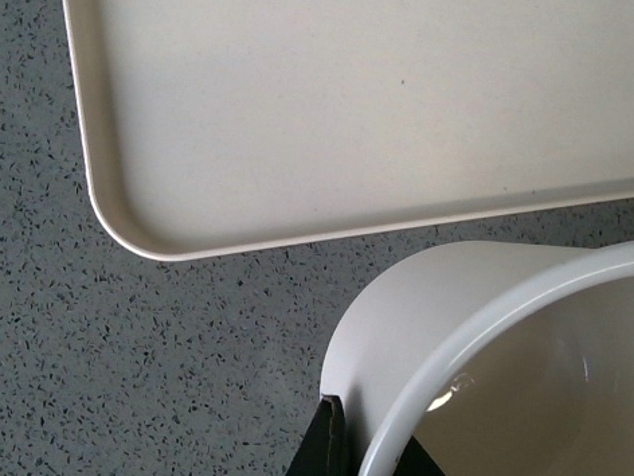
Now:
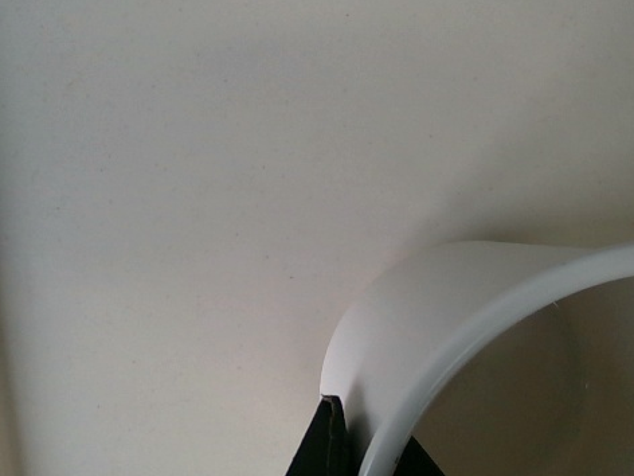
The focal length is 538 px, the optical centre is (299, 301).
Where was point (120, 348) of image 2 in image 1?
[194, 83]
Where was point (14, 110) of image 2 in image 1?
out of view
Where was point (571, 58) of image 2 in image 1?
out of view
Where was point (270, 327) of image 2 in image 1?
[300, 70]
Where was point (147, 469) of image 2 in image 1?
[215, 170]
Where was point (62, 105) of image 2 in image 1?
out of view
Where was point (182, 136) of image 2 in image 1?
out of view
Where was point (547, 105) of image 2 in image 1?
out of view
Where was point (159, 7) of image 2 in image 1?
out of view
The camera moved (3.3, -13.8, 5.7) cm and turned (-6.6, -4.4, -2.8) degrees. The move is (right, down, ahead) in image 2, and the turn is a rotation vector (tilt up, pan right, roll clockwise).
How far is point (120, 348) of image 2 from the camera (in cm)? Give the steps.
In image 1: (194, 83)
Lens distortion: small
Without the rotation = (194, 83) rotated by (6.6, 4.4, 2.8) degrees = (244, 6)
Shift in y = 6 − 348 = -342 px
Pixels from centre = 6 − 301 = -295 px
Depth = (focal length × move down − pixels from centre × move ahead) ÷ shift = (538 × (-13.8) − (-295) × 5.7) ÷ (-342) = (-7424.4 − (-1681.5)) ÷ (-342) = -5742.9 ÷ (-342) = 16.8 cm
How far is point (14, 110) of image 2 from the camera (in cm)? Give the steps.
In image 1: out of view, so can't triangulate
Depth by eye ≈ 16.3 cm
